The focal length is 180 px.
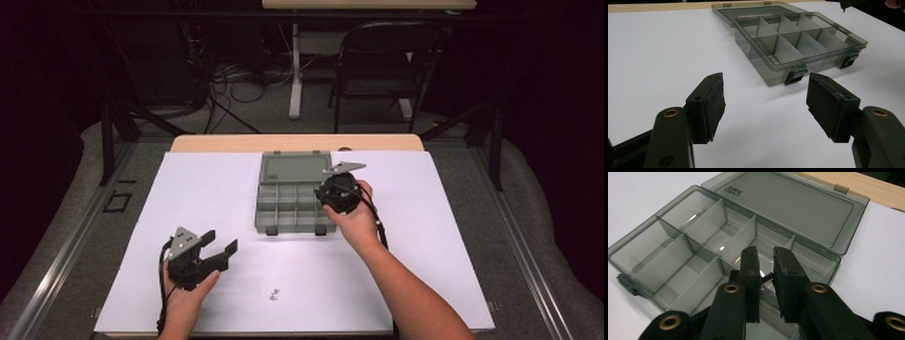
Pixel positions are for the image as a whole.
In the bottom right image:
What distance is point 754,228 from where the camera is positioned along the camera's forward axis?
0.206 meters

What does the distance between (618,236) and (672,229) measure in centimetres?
10.3

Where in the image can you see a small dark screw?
(766, 278)

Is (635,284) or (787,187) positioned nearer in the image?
(635,284)

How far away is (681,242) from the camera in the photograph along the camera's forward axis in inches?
7.27

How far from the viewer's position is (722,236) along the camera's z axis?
9.06 inches

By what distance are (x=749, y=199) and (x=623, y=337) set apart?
0.216 meters

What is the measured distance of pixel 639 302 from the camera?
185 mm

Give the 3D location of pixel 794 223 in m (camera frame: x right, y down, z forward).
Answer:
(0.049, -0.043, 0.233)

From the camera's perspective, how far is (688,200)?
222 mm

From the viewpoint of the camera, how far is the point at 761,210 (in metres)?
0.242

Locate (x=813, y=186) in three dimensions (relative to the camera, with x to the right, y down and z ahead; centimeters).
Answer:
(8.8, -10.7, 27.2)

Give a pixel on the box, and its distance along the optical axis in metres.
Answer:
[700,246], 0.177 metres

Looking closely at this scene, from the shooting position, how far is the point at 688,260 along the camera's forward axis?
0.210 meters

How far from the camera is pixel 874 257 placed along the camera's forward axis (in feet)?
0.700

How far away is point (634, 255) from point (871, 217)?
0.306 meters

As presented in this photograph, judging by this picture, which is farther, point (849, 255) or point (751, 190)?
point (751, 190)

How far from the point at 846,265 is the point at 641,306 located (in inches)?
9.08
